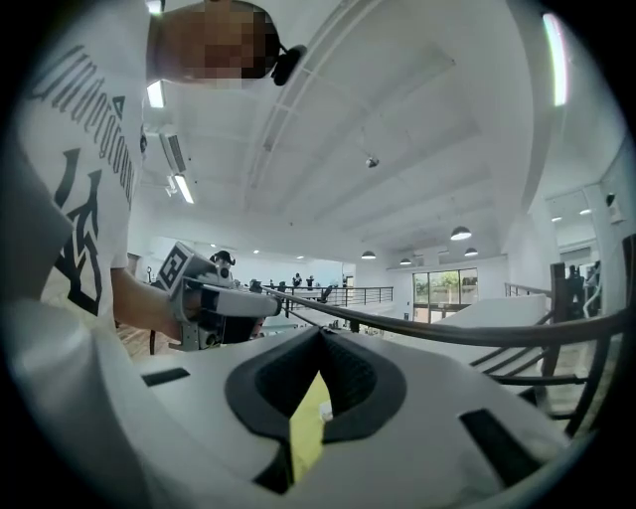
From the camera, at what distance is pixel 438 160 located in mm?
2406

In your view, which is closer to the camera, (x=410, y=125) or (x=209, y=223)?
(x=410, y=125)

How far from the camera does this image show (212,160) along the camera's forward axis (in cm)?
245.6

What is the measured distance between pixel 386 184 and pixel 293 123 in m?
2.52

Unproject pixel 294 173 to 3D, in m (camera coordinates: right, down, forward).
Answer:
(-0.550, -1.753, 3.138)

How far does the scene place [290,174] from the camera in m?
3.17

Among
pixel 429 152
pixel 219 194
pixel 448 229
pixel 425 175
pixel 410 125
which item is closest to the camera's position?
pixel 410 125

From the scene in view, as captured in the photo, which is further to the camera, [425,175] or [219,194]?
[219,194]

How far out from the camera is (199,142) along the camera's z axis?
1.99 metres

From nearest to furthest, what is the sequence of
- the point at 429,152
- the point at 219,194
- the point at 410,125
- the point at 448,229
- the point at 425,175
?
the point at 410,125, the point at 429,152, the point at 425,175, the point at 219,194, the point at 448,229

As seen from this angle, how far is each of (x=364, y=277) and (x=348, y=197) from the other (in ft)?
12.19

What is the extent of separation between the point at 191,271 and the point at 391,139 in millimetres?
3303

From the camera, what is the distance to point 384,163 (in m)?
2.80

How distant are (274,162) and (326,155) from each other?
107.9cm

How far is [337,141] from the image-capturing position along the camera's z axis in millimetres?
2377

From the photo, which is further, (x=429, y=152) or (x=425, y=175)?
(x=425, y=175)

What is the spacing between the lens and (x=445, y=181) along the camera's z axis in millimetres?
2847

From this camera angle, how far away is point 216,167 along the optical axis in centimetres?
265.1

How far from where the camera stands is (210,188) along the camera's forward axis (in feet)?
10.61

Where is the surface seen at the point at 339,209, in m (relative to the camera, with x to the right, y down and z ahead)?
(0.618, -1.272, 4.432)

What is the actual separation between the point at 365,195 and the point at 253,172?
110.79 inches

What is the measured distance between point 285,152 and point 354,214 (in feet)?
9.20

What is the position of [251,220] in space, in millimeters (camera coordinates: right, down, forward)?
(-2138, -986, 4491)
